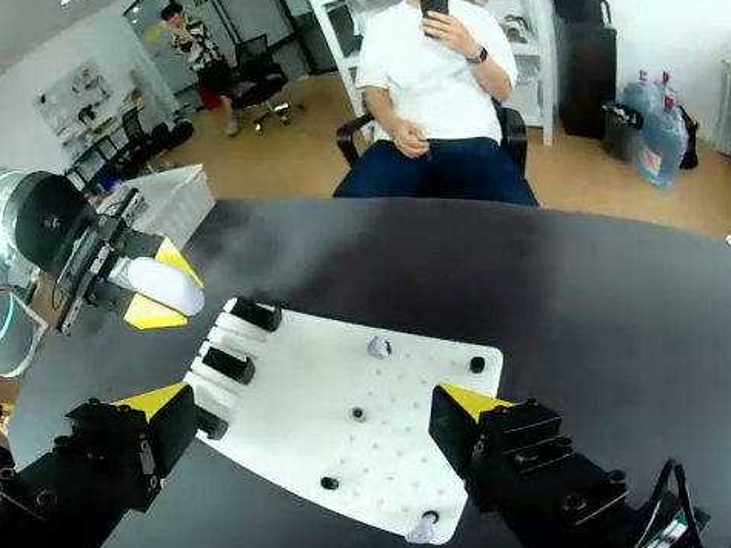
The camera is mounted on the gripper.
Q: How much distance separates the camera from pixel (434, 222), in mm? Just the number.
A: 365
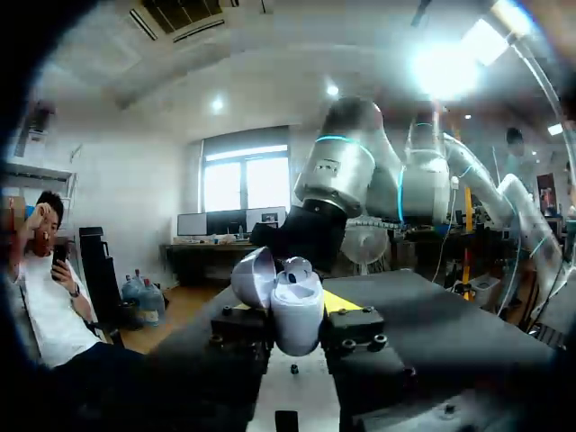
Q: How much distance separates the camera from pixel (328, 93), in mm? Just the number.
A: 1991
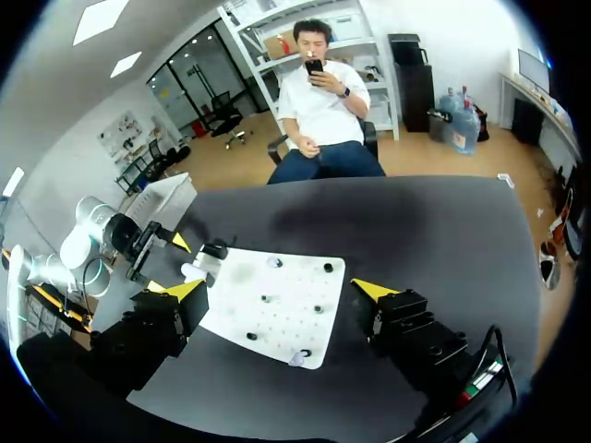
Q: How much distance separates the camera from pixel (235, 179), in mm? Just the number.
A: 2137
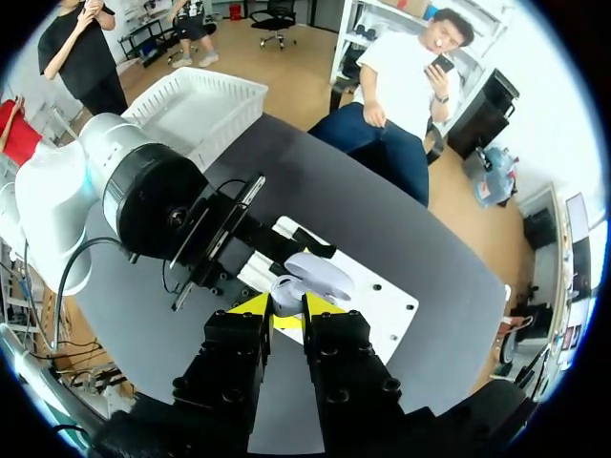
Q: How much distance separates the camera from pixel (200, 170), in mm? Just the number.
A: 352
